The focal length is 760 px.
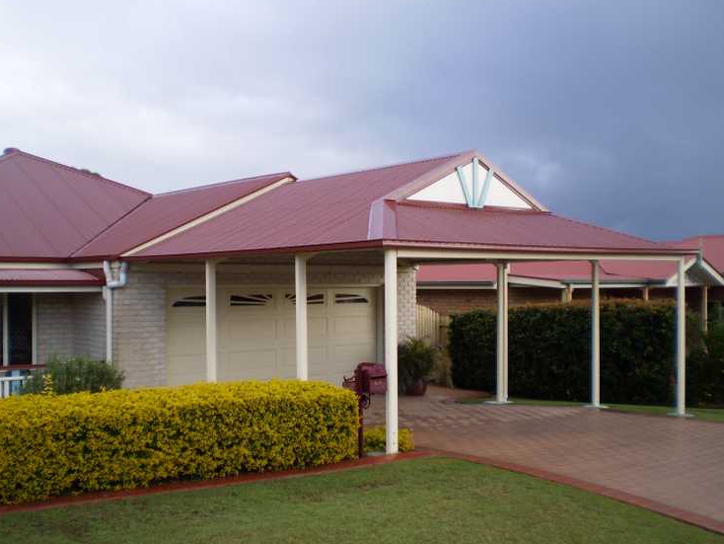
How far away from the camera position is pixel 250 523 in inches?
257

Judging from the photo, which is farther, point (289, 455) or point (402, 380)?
point (402, 380)

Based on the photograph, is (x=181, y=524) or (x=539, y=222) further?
(x=539, y=222)

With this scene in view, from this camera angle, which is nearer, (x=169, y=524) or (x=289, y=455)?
(x=169, y=524)

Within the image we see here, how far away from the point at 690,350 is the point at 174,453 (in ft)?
37.7

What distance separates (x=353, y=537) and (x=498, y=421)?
6478mm

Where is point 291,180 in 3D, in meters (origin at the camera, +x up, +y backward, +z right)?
(1.90, -15.68, -1.46)

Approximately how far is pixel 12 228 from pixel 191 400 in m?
7.85

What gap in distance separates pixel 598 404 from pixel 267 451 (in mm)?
7614

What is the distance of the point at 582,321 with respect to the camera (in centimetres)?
1562

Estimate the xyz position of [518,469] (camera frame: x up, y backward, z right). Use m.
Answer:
(-2.25, -8.70, 1.79)

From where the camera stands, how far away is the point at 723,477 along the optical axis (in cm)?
891

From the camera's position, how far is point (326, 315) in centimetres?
1562

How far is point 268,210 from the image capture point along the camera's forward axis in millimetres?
13187

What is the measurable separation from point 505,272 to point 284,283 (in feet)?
13.8

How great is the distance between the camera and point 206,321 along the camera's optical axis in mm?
12793

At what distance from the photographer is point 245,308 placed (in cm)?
1428

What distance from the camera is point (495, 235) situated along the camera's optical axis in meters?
10.7

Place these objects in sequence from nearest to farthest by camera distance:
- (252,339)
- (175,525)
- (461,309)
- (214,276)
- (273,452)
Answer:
(175,525), (273,452), (214,276), (252,339), (461,309)

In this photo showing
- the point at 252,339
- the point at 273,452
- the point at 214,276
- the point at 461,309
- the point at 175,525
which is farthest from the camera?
the point at 461,309

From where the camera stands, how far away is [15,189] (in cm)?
1572

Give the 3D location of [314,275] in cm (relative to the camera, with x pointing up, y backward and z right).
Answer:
(-8, -1505, -95)

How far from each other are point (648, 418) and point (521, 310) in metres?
4.51
